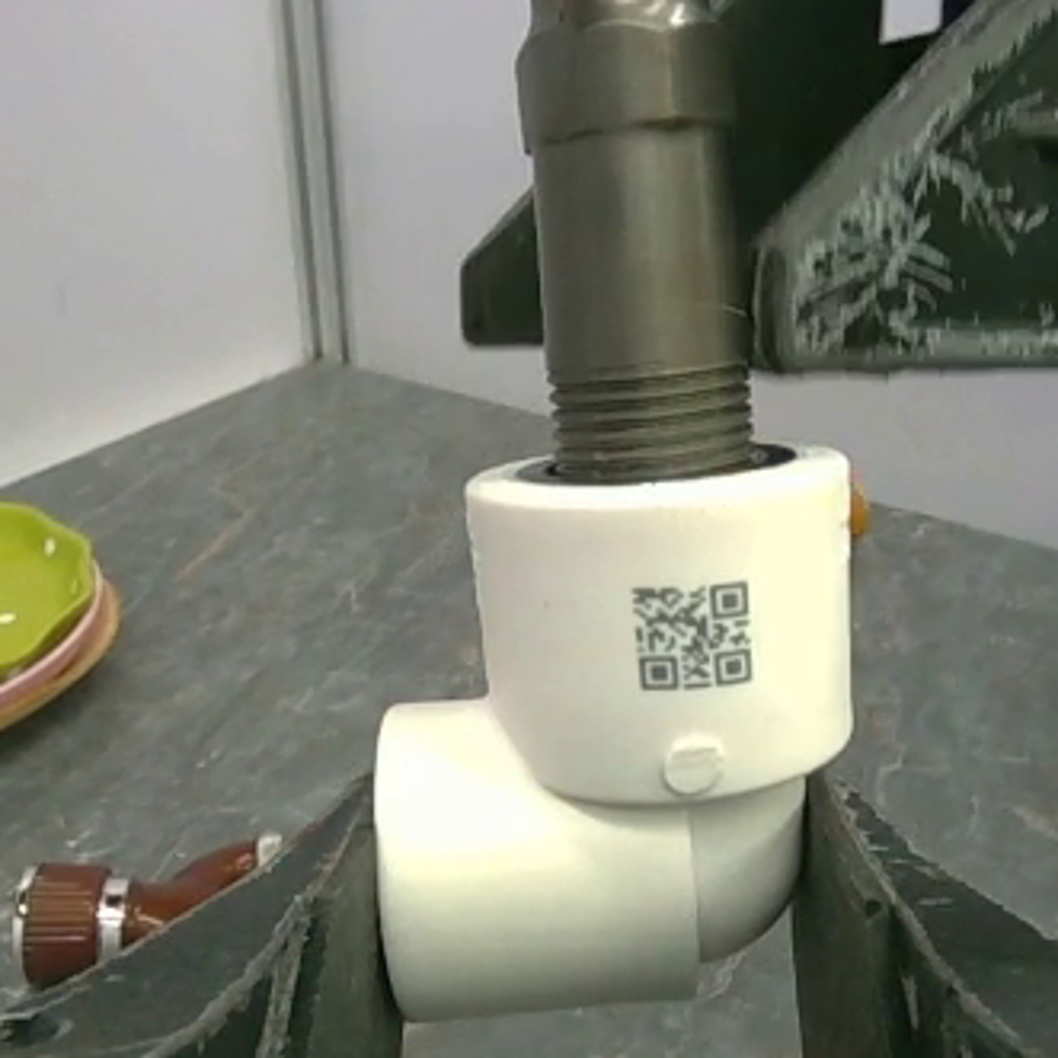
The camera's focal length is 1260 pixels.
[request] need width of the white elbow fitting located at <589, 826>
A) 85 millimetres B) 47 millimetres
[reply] B
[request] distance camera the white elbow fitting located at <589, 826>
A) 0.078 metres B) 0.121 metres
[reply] B
